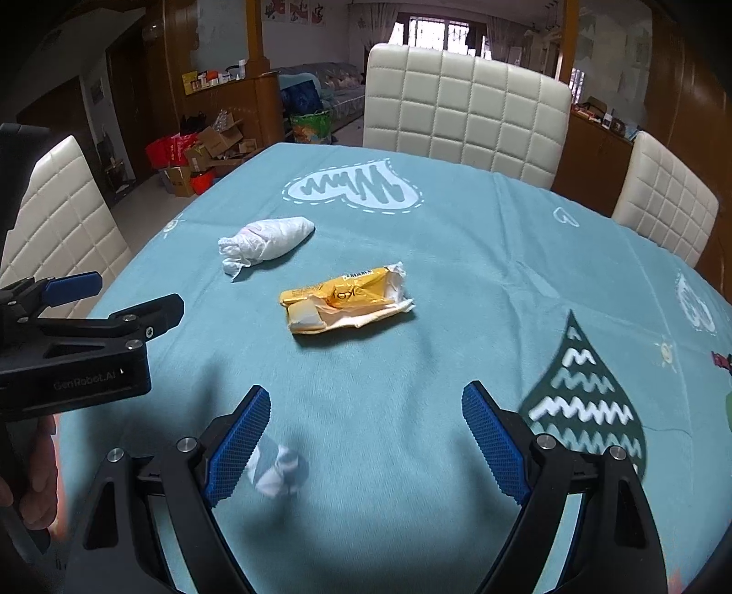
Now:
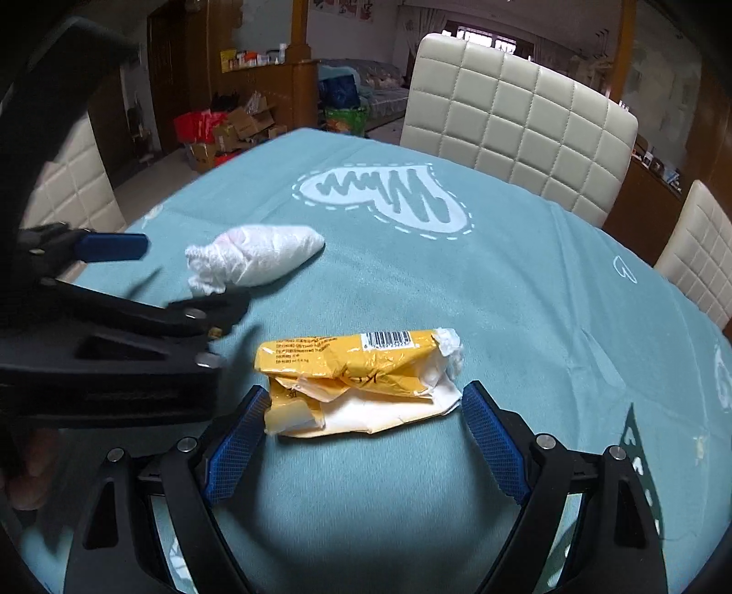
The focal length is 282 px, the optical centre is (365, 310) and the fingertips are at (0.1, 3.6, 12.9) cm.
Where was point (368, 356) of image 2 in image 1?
[347, 282]
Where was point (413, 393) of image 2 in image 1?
[380, 299]
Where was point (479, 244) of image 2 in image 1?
[428, 212]
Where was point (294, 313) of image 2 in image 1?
[301, 272]
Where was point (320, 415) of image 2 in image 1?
[325, 322]
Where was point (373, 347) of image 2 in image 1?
[350, 277]
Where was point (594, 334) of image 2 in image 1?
[529, 263]
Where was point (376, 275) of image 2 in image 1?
[353, 242]
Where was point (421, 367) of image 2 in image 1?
[384, 284]
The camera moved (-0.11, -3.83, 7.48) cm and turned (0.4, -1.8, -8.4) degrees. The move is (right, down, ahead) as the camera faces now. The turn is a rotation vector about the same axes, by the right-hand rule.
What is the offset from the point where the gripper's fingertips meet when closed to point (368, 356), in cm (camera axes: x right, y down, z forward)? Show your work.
In image 1: (347, 282)
Lens distortion: small
With the camera's turn undone = (347, 282) rotated by (-0.4, 1.8, 8.4) degrees = (360, 282)
Disparity in y = 282 − 356 = -74 px
Pixels from centre = 282 − 310 = -28 px
Depth = (focal length × move down − pixels from centre × move ahead) / disparity = (282 × (-3.83) − (-28) × 7.48) / (-74) = (-1080.06 − (-209.44)) / (-74) = -870.62 / (-74) = 11.8 cm
Right of the camera = (x − centre x) × depth / focal length = (368 − 365) × 11.8 / 282 = 0.1 cm
Down from the camera = (y − centre y) × depth / focal length = (356 − 310) × 11.8 / 282 = 1.9 cm
Offset = (right, down, depth) − fingertips = (0.1, 1.9, 11.8) − (0.1, 3.6, 12.9) = (0.0, -1.7, -1.1) cm
Is that point where the fingertips would close? no
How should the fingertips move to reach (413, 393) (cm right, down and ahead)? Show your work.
In image 1: (380, 299)
Lens distortion: small
With the camera's turn undone = (380, 299) rotated by (-0.4, 1.8, 8.4) degrees = (390, 304)
Disparity in y = 304 − 393 = -89 px
Pixels from centre = 304 − 310 = -6 px
Depth = (focal length × move down − pixels from centre × move ahead) / disparity = (282 × (-3.83) − (-6) × 7.48) / (-89) = (-1080.06 − (-44.88)) / (-89) = -1035.18 / (-89) = 11.6 cm
Right of the camera ≈ 2.1 cm
Down from the camera ≈ 3.6 cm
Offset = (right, down, depth) − fingertips = (2.1, 3.6, 11.6) − (0.1, 3.6, 12.9) = (2.0, 0.0, -1.3) cm
Is that point where the fingertips would close? yes
